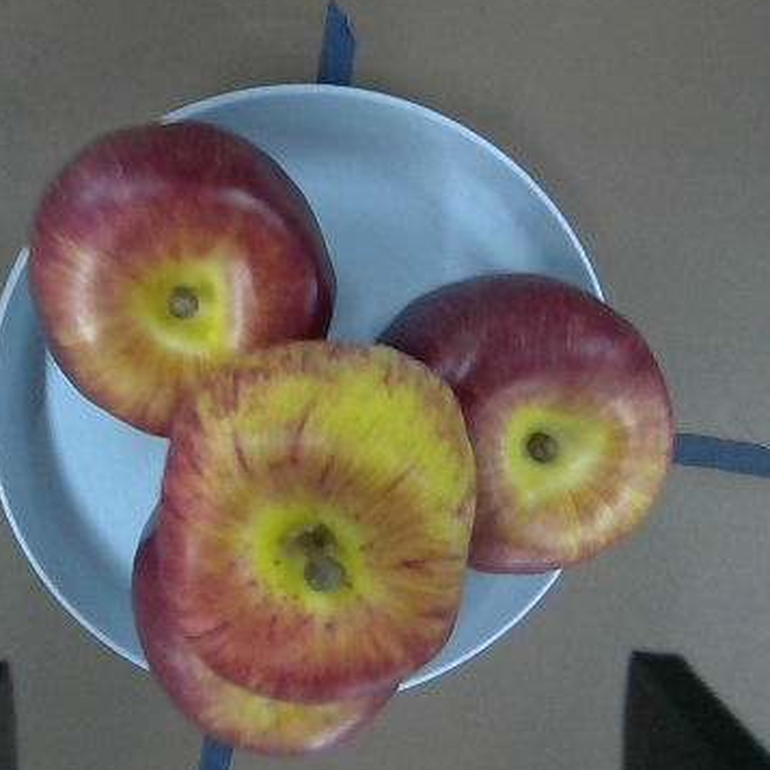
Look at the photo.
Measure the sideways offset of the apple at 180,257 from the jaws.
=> From here, 2.5 cm to the left.
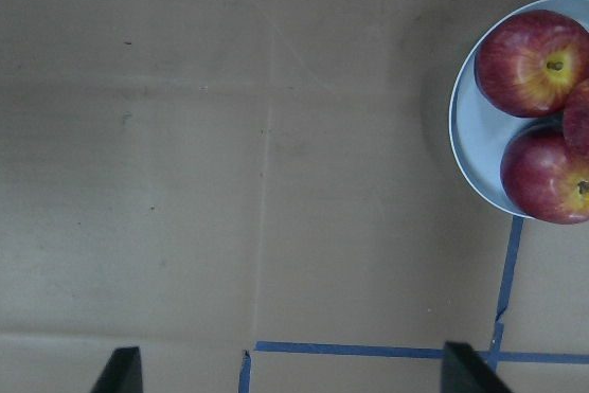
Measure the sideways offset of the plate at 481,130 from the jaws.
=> From here, 18.3 cm to the right.
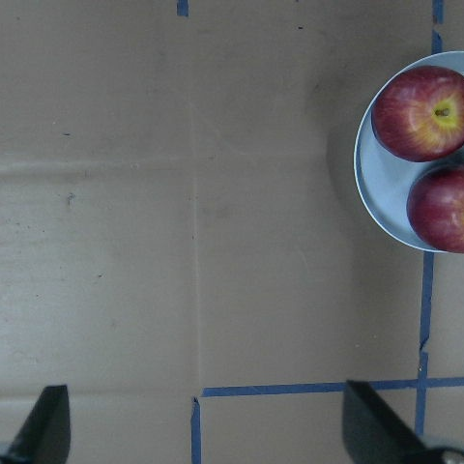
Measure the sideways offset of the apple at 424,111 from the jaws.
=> From here, 18.9 cm to the right.
